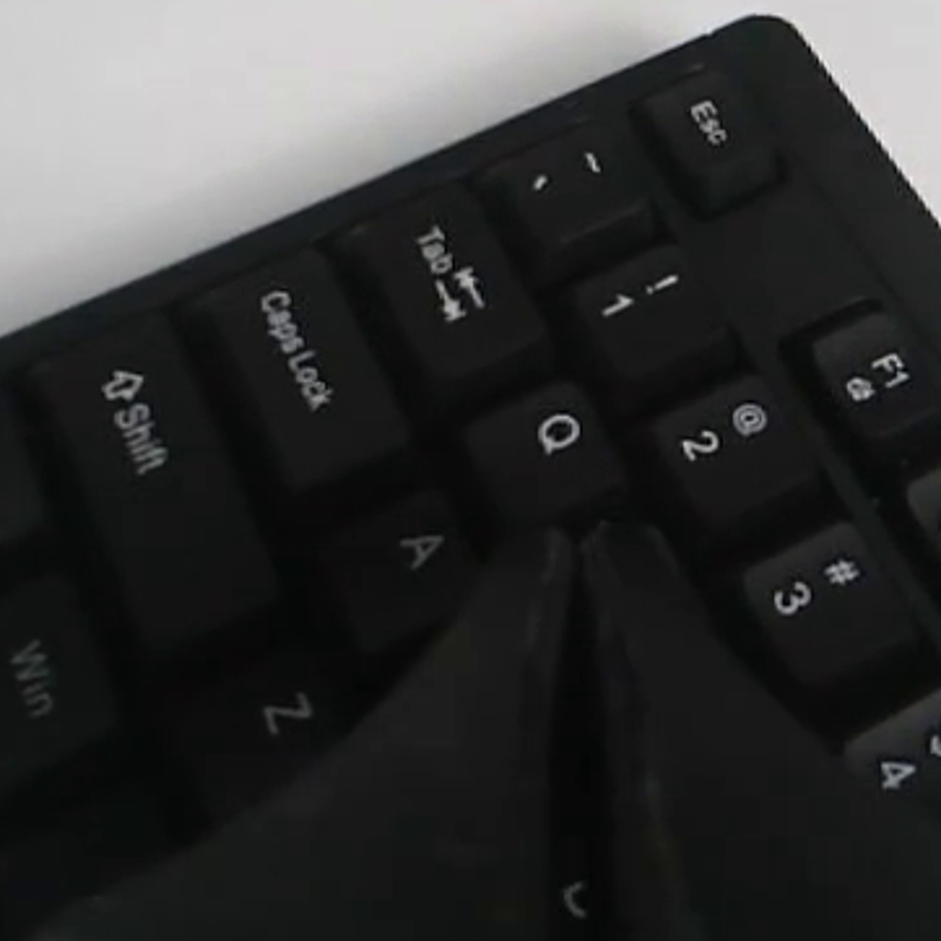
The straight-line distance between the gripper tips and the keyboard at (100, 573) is 5.3 cm.
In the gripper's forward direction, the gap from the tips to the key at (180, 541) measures 1.9 cm.
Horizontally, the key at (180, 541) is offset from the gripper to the left.
